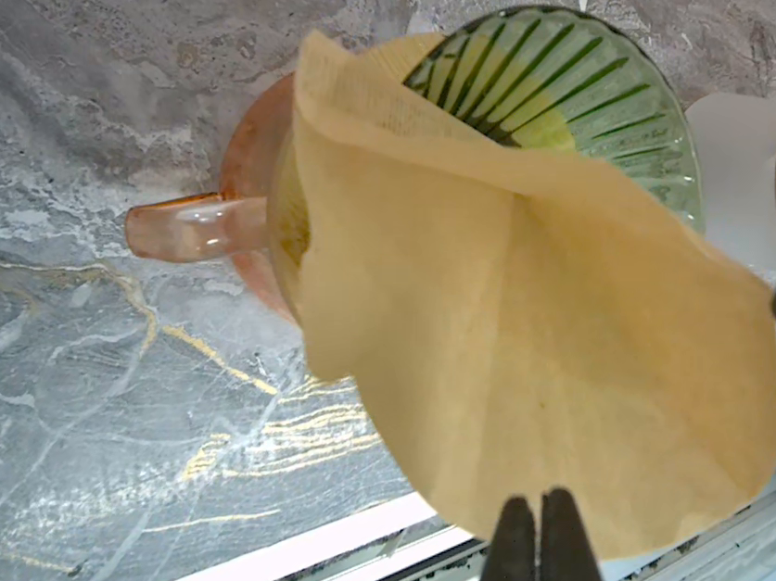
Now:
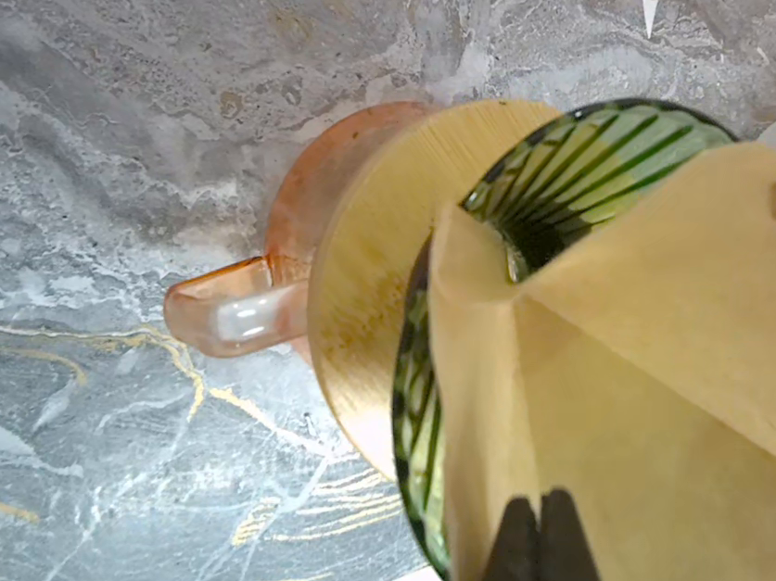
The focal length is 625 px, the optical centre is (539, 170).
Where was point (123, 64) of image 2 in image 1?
[83, 10]
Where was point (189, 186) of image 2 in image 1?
[145, 130]
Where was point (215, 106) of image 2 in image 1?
[172, 55]
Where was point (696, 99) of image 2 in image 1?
hidden
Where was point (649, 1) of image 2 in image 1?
out of view
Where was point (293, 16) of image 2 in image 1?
out of view
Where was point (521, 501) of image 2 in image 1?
on the gripper
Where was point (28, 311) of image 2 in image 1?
out of view
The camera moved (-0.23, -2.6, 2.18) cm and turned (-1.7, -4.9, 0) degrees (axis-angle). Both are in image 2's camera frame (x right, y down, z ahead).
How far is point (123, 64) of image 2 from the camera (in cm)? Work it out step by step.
Match in image 1: (83, 10)
Lens distortion: small, but non-square pixels can throw off triangulation
Depth by eye ≈ 20.4 cm
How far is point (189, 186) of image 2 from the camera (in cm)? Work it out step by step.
Match in image 1: (145, 130)
Lens distortion: small
Without the rotation = (145, 130) rotated by (1.7, 4.9, 0) degrees = (215, 114)
Shift in y = 114 - 186 = -72 px
Pixels from centre = 114 - 170 = -56 px
Depth = (focal length * move down - pixels from centre * move ahead) / shift = (625 * (-2.6) - (-56) * 2.18) / (-72) = (-1625 - (-122.08)) / (-72) = -1502.92 / (-72) = 20.9 cm
